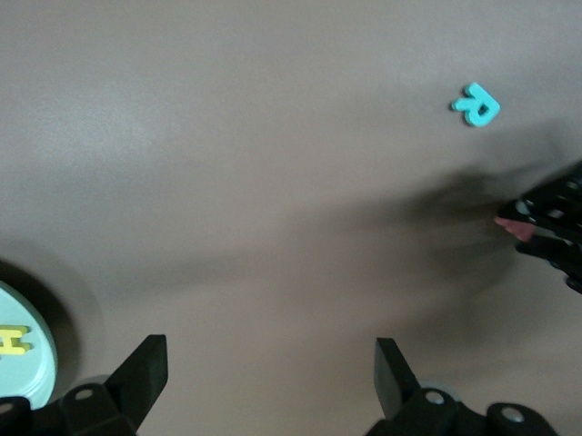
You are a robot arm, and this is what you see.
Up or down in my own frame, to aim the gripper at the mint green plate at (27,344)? down
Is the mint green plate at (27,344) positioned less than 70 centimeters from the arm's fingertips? yes
